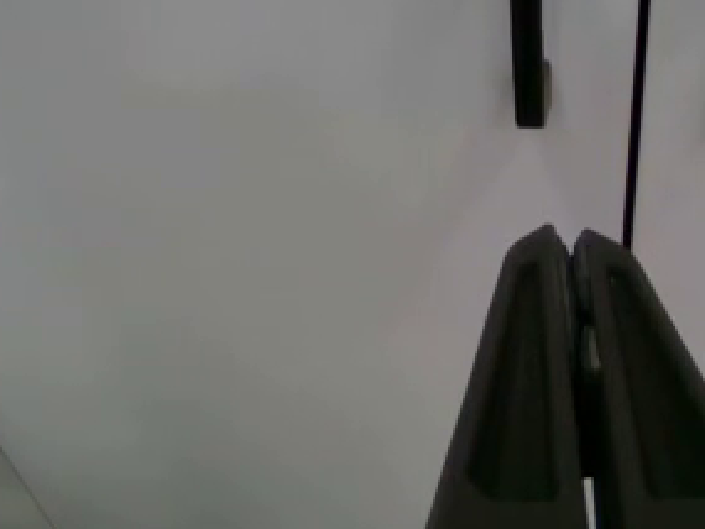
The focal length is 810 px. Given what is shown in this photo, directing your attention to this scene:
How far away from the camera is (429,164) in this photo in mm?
348

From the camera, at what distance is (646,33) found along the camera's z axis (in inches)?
11.58

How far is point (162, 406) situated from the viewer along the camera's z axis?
1.662 feet

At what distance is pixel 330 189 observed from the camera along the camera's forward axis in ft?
1.212

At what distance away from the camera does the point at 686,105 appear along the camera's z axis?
0.303m

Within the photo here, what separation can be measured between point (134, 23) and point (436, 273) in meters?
0.165

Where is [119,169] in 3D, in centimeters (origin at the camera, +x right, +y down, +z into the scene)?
(-10.2, -4.3, 39.2)

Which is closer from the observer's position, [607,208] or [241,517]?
[607,208]

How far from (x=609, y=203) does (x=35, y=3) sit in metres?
0.244

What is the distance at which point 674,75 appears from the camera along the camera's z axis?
29.7 centimetres

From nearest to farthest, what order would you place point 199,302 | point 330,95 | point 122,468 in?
point 330,95, point 199,302, point 122,468

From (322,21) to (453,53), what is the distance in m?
0.051

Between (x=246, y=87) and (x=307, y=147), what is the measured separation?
35mm

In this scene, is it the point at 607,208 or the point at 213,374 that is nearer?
the point at 607,208

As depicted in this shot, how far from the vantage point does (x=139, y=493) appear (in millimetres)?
576

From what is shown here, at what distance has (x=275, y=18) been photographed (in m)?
0.321

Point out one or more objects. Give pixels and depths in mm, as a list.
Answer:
- cabinet doors [295, 80]: 338 mm

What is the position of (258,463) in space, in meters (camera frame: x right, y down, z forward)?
(-0.057, 0.125, 0.523)
